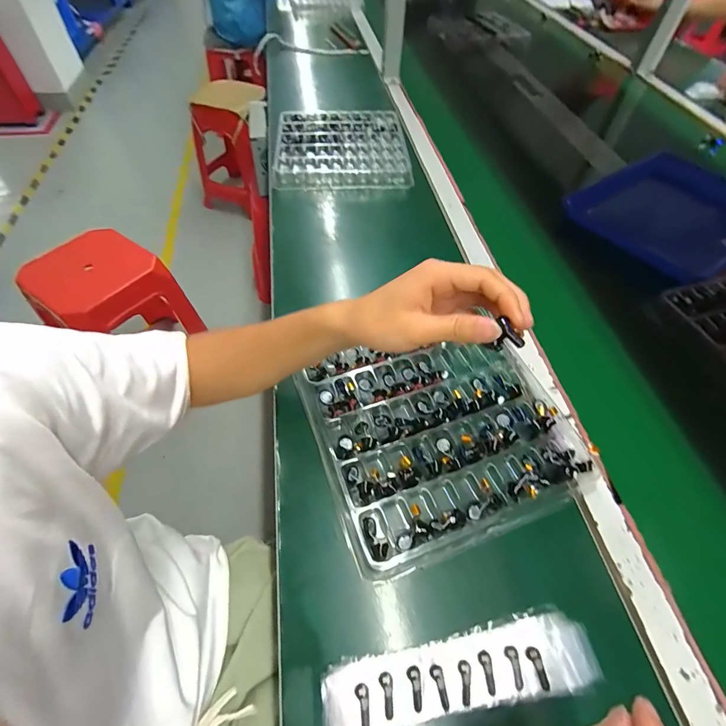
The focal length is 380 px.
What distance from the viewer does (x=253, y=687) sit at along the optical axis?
40.4 centimetres

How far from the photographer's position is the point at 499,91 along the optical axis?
1234 millimetres

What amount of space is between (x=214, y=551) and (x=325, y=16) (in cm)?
179.5

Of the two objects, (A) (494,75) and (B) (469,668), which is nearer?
(B) (469,668)

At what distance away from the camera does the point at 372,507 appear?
35.2 cm

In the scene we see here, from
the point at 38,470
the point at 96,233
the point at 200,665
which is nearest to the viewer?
the point at 38,470

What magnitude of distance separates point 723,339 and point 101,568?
698 millimetres

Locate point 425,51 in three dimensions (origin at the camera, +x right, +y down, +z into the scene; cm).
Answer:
(22.0, -110.0, 135.5)

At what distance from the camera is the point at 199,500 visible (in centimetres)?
61.7

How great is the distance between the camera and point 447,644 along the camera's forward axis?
1.022 ft

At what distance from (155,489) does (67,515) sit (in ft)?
1.21

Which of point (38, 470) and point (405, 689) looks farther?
point (405, 689)

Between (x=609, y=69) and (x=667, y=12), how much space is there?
632mm

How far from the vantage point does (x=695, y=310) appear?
0.53 meters

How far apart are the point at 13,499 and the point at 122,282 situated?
910 mm

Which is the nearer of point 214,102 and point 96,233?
point 96,233

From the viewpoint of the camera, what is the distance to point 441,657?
303 mm

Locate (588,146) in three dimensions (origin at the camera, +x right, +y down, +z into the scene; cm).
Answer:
(81.5, -78.3, 138.8)

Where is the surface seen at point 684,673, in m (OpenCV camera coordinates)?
(0.258, 0.249, 0.308)

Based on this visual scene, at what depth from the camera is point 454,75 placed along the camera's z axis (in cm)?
127.4

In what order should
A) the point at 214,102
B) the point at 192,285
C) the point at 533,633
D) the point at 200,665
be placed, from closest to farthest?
the point at 533,633
the point at 200,665
the point at 214,102
the point at 192,285

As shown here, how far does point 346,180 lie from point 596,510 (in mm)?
637

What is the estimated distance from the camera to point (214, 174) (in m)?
2.05
